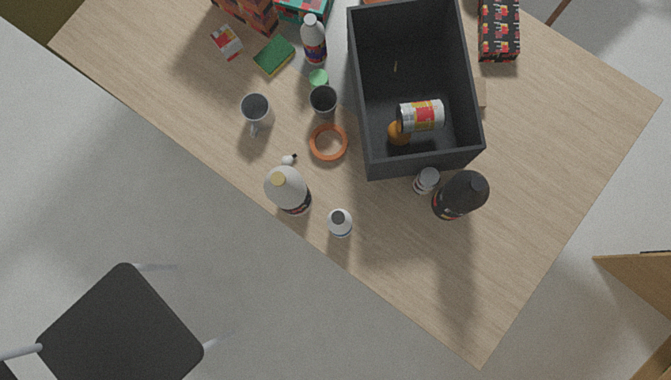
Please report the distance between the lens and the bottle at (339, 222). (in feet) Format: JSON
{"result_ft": 3.3}
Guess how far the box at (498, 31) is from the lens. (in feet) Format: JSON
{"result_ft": 4.1}
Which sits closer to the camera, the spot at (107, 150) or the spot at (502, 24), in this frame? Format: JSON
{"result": "spot at (502, 24)"}
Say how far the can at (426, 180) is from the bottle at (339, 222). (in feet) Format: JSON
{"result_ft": 0.8}
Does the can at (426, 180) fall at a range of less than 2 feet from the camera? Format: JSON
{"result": false}
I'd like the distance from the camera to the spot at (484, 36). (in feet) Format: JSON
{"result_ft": 4.1}
